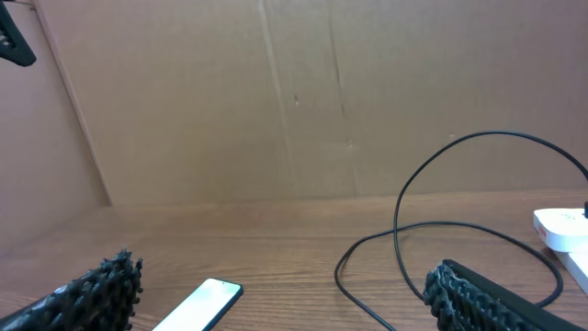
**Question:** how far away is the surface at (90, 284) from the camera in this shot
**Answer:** approx. 7.3 centimetres

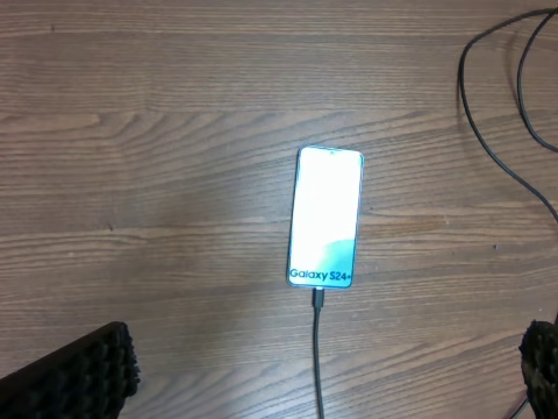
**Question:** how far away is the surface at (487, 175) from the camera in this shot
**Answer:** approx. 45.8 centimetres

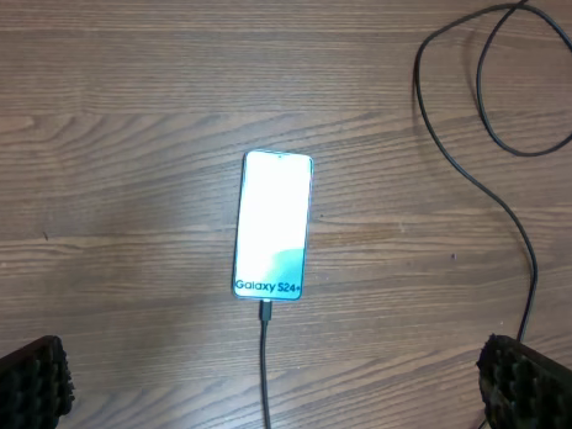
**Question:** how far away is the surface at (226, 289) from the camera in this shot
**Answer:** approx. 42.5 centimetres

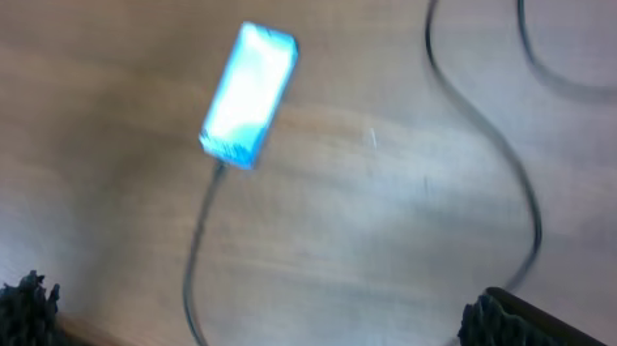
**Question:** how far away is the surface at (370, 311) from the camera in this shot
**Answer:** approx. 46.1 centimetres

